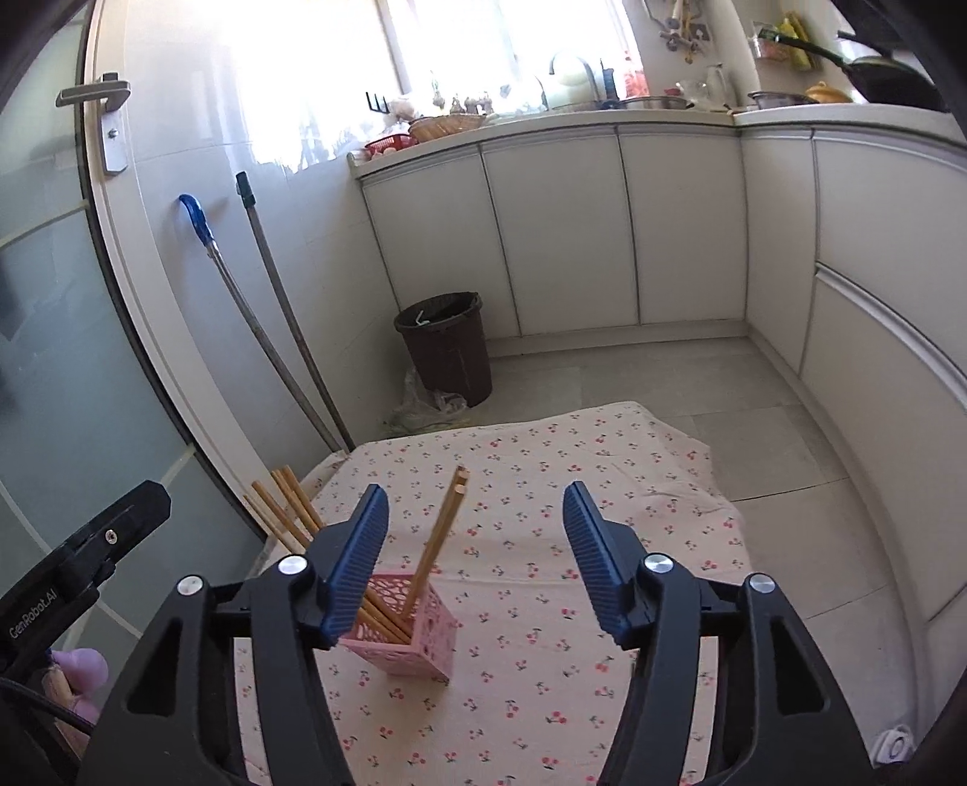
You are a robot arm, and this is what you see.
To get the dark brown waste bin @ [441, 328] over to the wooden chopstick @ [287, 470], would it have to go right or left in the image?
left
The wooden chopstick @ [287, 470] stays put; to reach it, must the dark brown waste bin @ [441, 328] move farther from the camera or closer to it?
closer
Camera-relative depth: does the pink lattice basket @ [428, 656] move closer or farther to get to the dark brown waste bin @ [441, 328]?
farther
